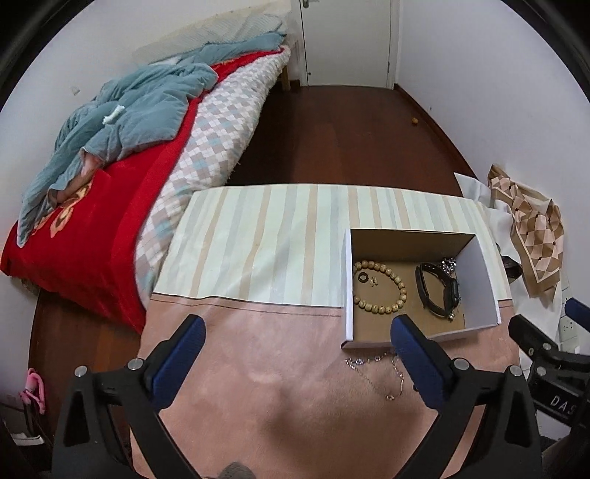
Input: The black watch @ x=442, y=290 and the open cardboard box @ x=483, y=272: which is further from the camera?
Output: The black watch
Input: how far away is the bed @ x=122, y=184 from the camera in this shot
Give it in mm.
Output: 368 millimetres
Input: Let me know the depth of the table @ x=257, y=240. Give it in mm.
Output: 331 millimetres
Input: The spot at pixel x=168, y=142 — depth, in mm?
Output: 445 millimetres
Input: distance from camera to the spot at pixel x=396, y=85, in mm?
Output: 1658 millimetres
